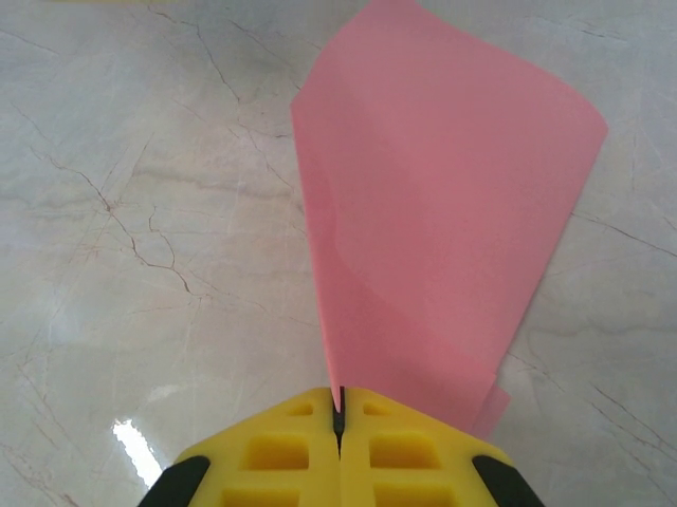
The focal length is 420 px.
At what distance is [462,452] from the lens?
0.205 ft

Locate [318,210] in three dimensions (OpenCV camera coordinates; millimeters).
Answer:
(-5, -15, 144)

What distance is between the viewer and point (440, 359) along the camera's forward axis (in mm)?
117

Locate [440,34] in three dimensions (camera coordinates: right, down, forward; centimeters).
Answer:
(4.5, -9.2, 17.2)

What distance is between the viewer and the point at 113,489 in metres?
0.115

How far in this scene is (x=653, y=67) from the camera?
0.150 meters

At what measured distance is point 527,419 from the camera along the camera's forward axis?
108 mm

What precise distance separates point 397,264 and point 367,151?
45 millimetres

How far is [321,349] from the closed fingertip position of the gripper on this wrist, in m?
0.032

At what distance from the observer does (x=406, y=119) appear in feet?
0.493

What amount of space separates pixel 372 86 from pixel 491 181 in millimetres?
61

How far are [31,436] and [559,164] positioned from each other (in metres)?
0.188

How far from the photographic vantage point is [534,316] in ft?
0.390

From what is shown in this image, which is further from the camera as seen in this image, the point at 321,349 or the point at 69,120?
the point at 69,120

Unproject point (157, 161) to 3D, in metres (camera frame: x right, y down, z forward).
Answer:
(-0.070, -0.038, 0.165)

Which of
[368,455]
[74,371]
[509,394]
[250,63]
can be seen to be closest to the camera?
[368,455]

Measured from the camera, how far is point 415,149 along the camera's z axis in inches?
5.68

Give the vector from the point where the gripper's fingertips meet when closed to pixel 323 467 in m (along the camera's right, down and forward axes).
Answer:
(-0.003, -0.004, -0.033)

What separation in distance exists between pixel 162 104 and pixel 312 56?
6.8 centimetres

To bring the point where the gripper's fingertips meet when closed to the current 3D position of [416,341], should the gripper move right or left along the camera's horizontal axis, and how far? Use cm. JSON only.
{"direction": "right", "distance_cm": 2.2}

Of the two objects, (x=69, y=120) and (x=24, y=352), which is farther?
(x=69, y=120)

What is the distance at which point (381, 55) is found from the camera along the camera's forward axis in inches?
6.65

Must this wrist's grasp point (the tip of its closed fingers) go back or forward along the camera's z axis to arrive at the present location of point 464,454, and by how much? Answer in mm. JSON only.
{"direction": "back", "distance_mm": 31}

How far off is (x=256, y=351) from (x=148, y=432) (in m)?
0.038

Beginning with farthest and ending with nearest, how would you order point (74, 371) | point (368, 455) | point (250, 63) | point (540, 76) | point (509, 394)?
point (250, 63) > point (540, 76) > point (74, 371) > point (509, 394) > point (368, 455)

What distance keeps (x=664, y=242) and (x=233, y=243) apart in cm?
13.5

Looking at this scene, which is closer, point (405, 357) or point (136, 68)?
point (405, 357)
